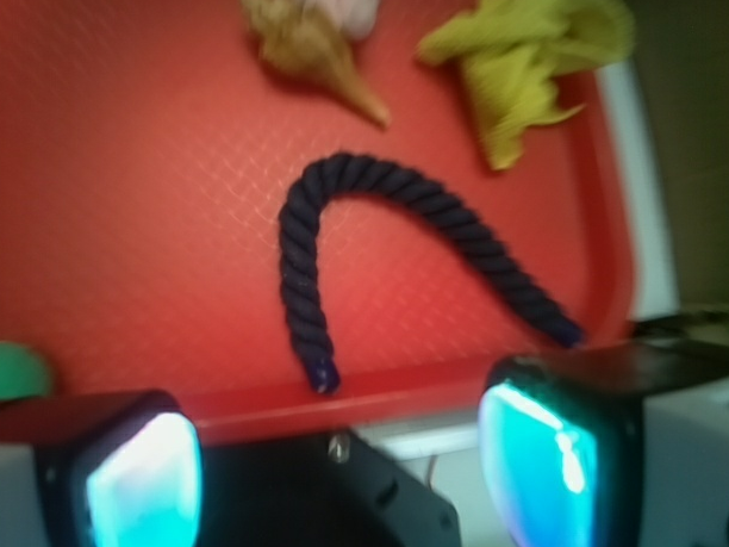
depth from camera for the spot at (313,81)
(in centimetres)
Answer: 18.1 cm
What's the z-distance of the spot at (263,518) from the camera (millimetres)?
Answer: 154 mm
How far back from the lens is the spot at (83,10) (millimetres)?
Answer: 169 mm
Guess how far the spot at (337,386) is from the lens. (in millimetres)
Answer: 170 mm
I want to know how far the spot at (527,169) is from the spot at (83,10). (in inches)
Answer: 9.3 in
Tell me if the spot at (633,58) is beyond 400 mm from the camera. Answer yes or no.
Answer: no
